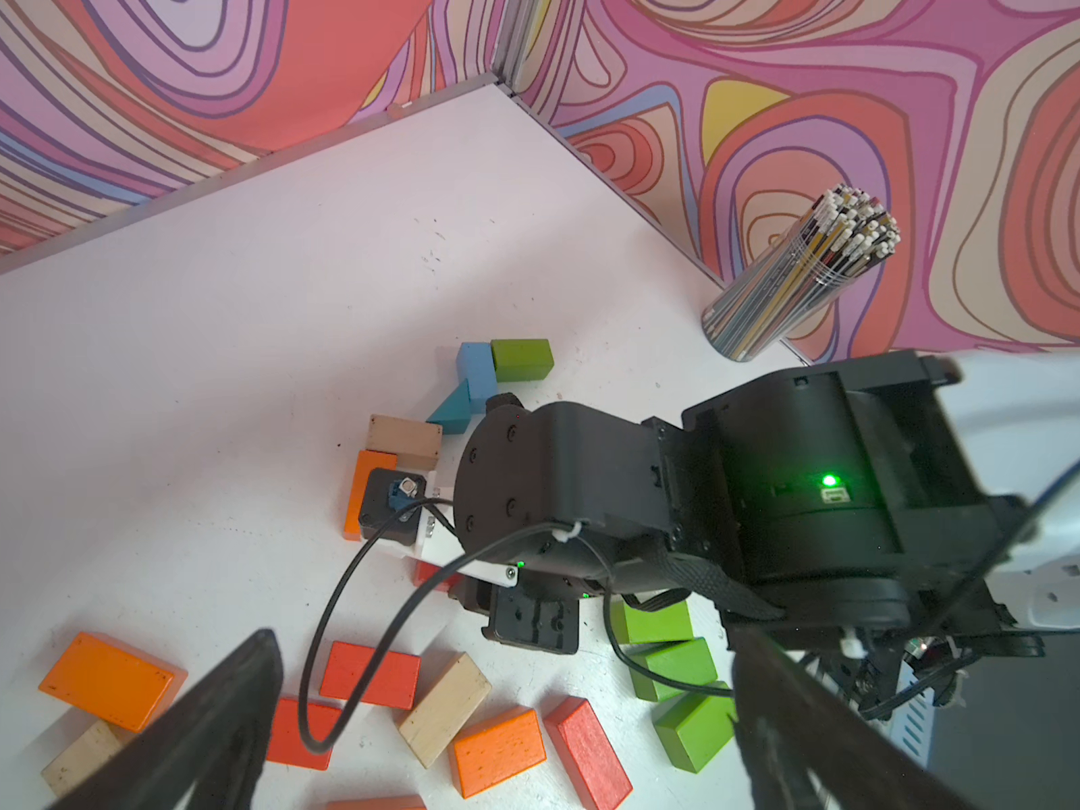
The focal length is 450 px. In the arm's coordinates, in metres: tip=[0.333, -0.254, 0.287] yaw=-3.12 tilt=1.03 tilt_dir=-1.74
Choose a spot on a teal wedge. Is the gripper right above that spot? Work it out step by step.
Teal wedge: pixel (452, 410)
Where the gripper would land: (390, 671)
Offset right in the image ≈ 0.031 m
Offset up in the image ≈ 0.184 m
Image right, in the arm's axes = (cos(yaw), sin(yaw)) = (cos(-3.12), sin(-3.12)) = (-1.000, -0.022)
Image up, in the arm's axes = (-sin(yaw), cos(yaw)) = (0.022, -1.000)
Move = offset right × image right + offset up × image up = 0.031 × (-1.000, -0.022) + 0.184 × (0.022, -1.000) = (-0.027, -0.185) m
Goal = tip + move = (0.333, -0.254) + (-0.027, -0.185) = (0.306, -0.439) m
Distance to move = √((-0.027)² + (-0.185)²) = 0.187 m
Lined up (within 0.02 m)? 0.187 ≥ 0.02, so no
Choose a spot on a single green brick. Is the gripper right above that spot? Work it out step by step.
Single green brick: pixel (522, 358)
Where the gripper would land: (390, 671)
Offset right in the image ≈ 0.094 m
Offset up in the image ≈ 0.245 m
Image right, in the arm's axes = (cos(yaw), sin(yaw)) = (cos(-3.12), sin(-3.12)) = (-1.000, -0.022)
Image up, in the arm's axes = (-sin(yaw), cos(yaw)) = (0.022, -1.000)
Move = offset right × image right + offset up × image up = 0.094 × (-1.000, -0.022) + 0.245 × (0.022, -1.000) = (-0.089, -0.247) m
Goal = tip + move = (0.333, -0.254) + (-0.089, -0.247) = (0.244, -0.501) m
Distance to move = √((-0.089)² + (-0.247)²) = 0.263 m
Lined up (within 0.02 m)? 0.263 ≥ 0.02, so no
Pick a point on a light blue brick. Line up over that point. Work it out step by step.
Light blue brick: pixel (476, 365)
Where the gripper would land: (390, 671)
Offset right in the image ≈ 0.050 m
Offset up in the image ≈ 0.230 m
Image right, in the arm's axes = (cos(yaw), sin(yaw)) = (cos(-3.12), sin(-3.12)) = (-1.000, -0.022)
Image up, in the arm's axes = (-sin(yaw), cos(yaw)) = (0.022, -1.000)
Move = offset right × image right + offset up × image up = 0.050 × (-1.000, -0.022) + 0.230 × (0.022, -1.000) = (-0.045, -0.231) m
Goal = tip + move = (0.333, -0.254) + (-0.045, -0.231) = (0.288, -0.485) m
Distance to move = √((-0.045)² + (-0.231)²) = 0.235 m
Lined up before the move (within 0.02 m)? 0.235 ≥ 0.02, so no
